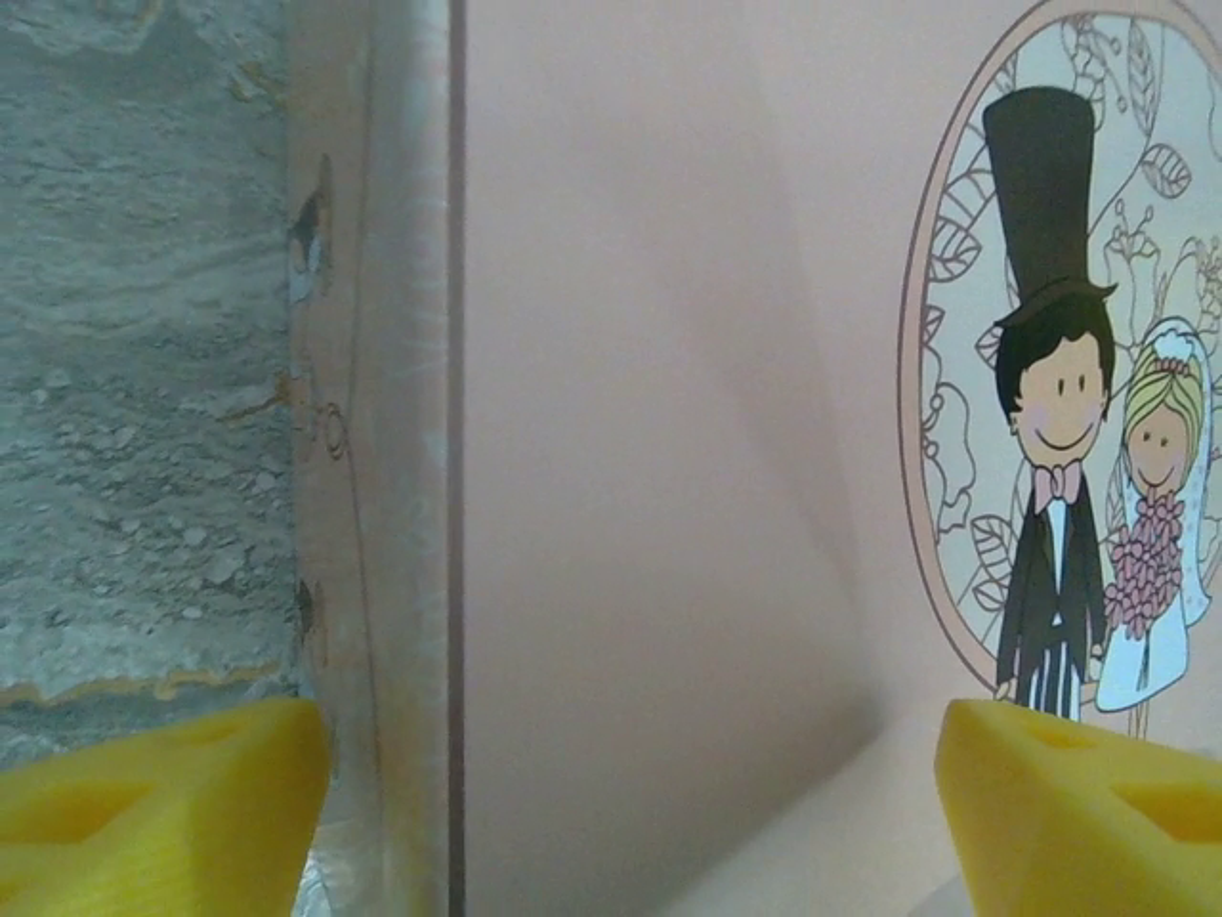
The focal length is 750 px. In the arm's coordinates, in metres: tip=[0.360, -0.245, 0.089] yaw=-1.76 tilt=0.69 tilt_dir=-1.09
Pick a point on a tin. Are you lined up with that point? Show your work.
Tin: at (650, 478)
Going straight down, the gripper lands at: (630, 741)
Error right in the picture ≈ -0.007 m, after correcting for the viewing angle (in raw pixels, the point is right of the landing spot)
Error up in the picture ≈ 0.033 m
Picture right, in the arm's axes = (cos(yaw), sin(yaw)) = (cos(-1.76), sin(-1.76)) = (-0.188, -0.982)
Picture up, in the arm's axes = (-sin(yaw), cos(yaw)) = (0.982, -0.188)
Move = error right × picture right + error up × picture up = -0.007 × (-0.188, -0.982) + 0.033 × (0.982, -0.188) = (0.034, 0.001) m
Target = tip + move = (0.360, -0.245) + (0.034, 0.001) = (0.394, -0.244) m
Distance to move = √(0.034² + 0.001²) = 0.034 m
Lined up (within 0.02 m)? 0.034 ≥ 0.02, so no
